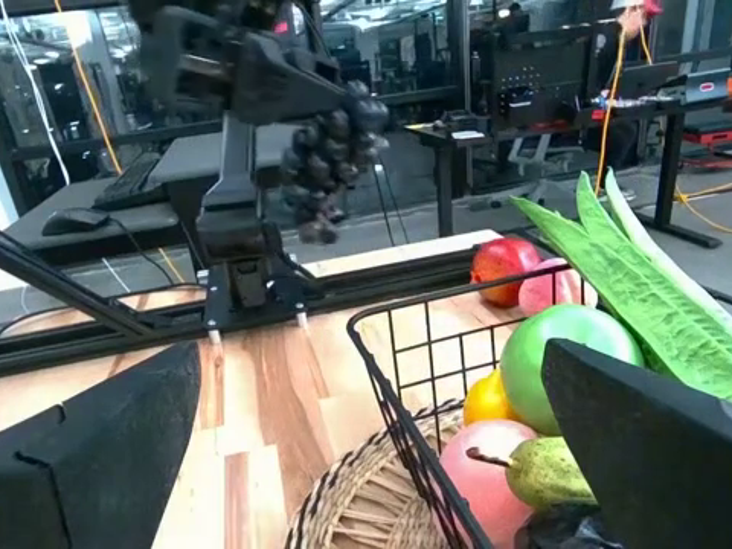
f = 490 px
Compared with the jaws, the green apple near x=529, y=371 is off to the right.
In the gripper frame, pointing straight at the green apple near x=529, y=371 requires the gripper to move down.
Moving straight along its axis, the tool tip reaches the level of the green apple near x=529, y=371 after 14.1 centimeters.
